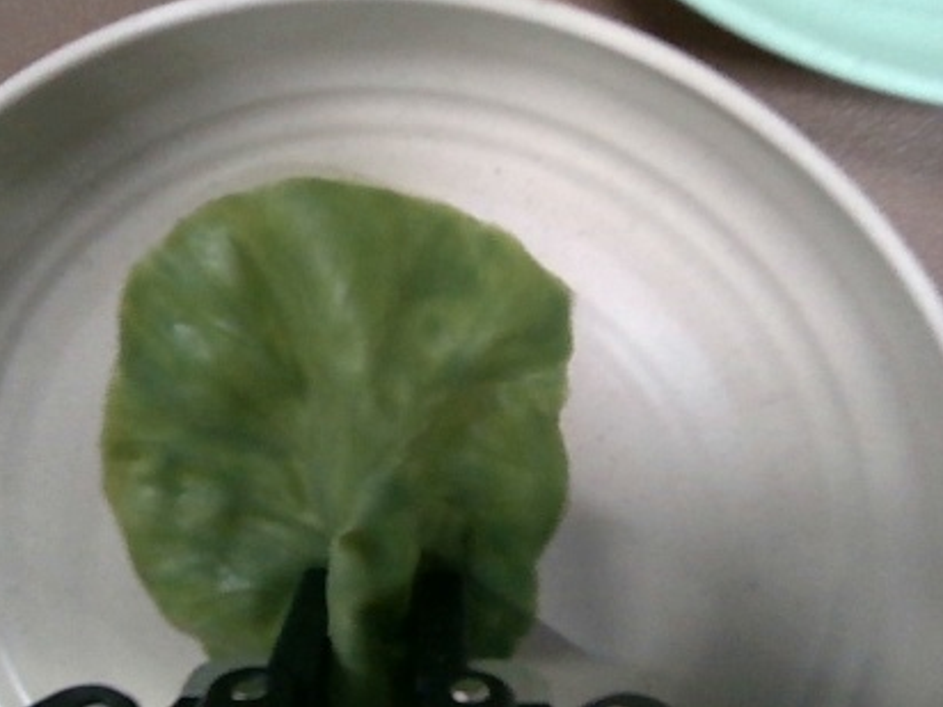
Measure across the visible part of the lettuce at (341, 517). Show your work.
Physical size: about 7.2 cm
Edge pixels: (116, 513), (560, 521)
Size in the image = sqrt((560 - 116)^2 + (521 - 513)^2) = 444 px
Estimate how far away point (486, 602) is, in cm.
14.0
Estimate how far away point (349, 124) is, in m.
0.141
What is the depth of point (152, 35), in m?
0.122
